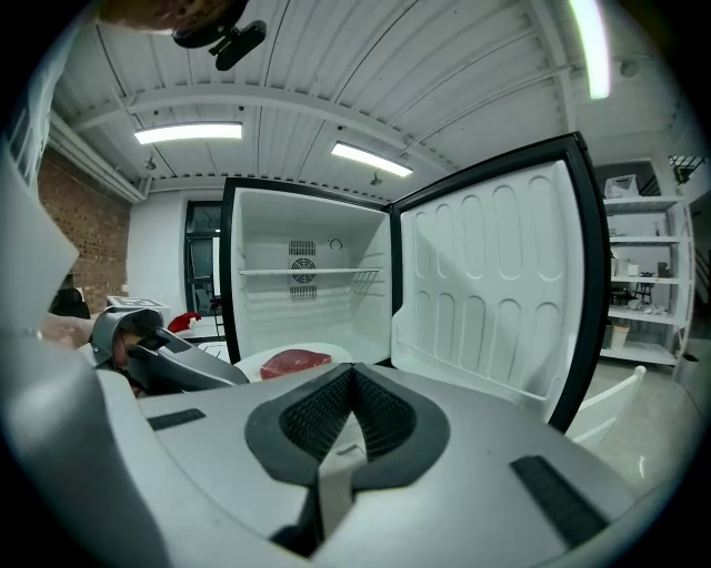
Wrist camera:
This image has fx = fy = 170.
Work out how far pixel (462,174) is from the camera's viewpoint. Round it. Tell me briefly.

Close to 10 inches.

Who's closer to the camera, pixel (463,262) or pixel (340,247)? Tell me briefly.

It's pixel (463,262).

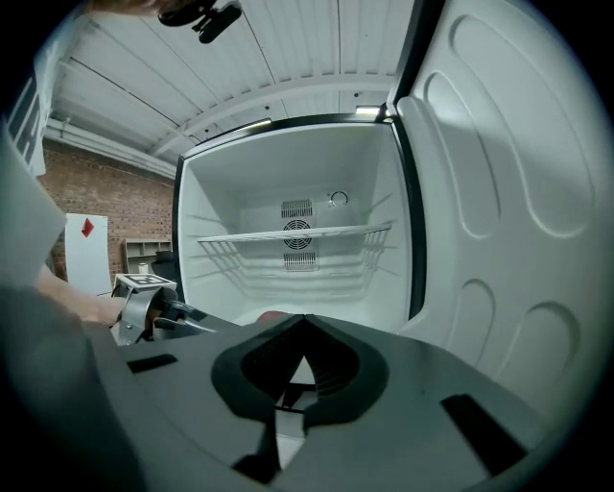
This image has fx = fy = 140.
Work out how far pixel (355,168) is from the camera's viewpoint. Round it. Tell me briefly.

Close to 11 inches.

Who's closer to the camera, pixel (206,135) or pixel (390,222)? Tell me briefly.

It's pixel (390,222).

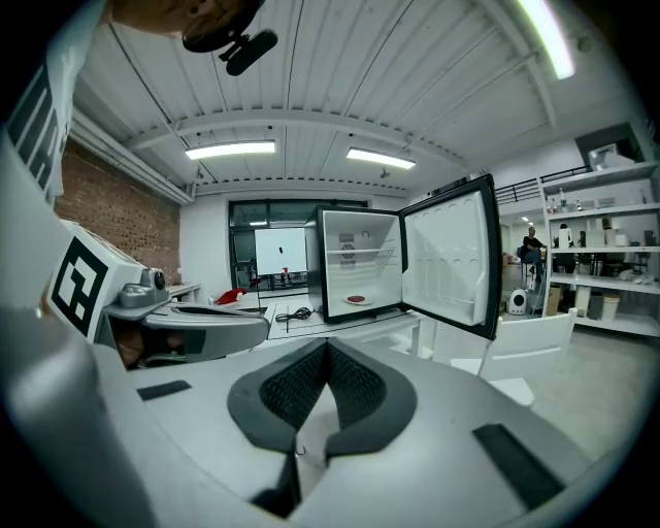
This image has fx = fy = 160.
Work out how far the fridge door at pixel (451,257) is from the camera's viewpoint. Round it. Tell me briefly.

Close to 18 inches.

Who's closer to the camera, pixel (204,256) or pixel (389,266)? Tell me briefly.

It's pixel (389,266).

